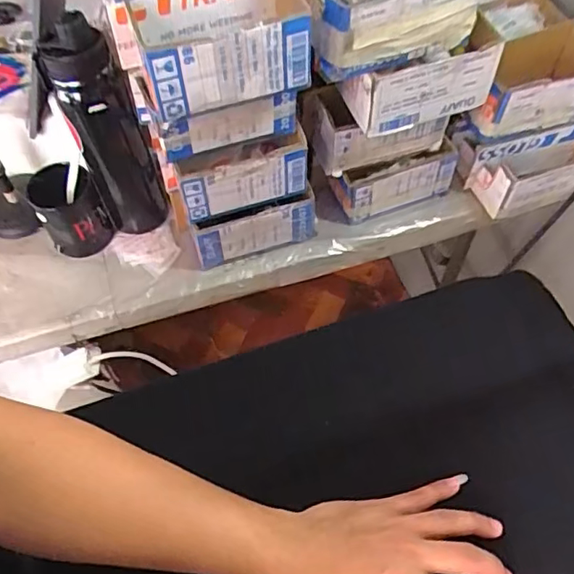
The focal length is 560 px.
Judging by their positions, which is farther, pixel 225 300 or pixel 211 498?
pixel 225 300

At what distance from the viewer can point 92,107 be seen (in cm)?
61.7

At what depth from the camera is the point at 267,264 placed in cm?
75.3

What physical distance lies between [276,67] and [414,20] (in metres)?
0.15

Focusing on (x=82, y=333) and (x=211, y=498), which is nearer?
(x=211, y=498)

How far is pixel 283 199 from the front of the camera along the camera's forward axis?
699 millimetres

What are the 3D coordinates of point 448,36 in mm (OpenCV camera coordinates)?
(163, -252, 592)

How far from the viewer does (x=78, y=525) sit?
1.090 ft

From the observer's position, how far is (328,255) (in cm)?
76.8

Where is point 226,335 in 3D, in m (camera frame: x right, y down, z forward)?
(-0.088, 0.072, 0.803)

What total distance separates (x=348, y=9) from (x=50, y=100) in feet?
1.37

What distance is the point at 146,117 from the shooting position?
648mm

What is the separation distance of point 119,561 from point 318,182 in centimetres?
57.5

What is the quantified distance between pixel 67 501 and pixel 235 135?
16.78 inches

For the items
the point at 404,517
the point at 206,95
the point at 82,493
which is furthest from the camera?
the point at 206,95

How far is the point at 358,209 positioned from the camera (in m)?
0.76

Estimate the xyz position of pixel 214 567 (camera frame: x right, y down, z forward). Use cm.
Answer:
(-5.0, 19.0, 36.9)

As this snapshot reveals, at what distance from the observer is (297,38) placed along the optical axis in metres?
0.52

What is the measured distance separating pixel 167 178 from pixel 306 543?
1.515 ft

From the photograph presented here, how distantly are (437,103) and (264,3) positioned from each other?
21.6 centimetres

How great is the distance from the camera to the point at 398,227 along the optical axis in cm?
78.4

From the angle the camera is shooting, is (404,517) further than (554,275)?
No

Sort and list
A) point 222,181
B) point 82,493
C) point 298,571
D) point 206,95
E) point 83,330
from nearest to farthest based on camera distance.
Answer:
point 82,493, point 298,571, point 206,95, point 222,181, point 83,330
